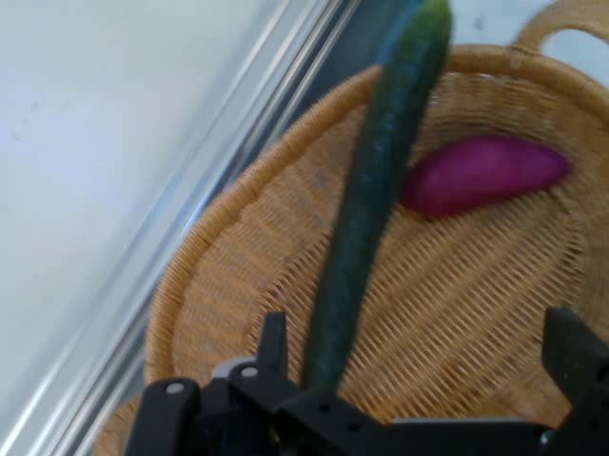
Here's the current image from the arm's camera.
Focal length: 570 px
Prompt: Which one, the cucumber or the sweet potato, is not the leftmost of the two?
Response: the sweet potato

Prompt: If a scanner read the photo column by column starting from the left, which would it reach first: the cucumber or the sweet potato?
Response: the cucumber

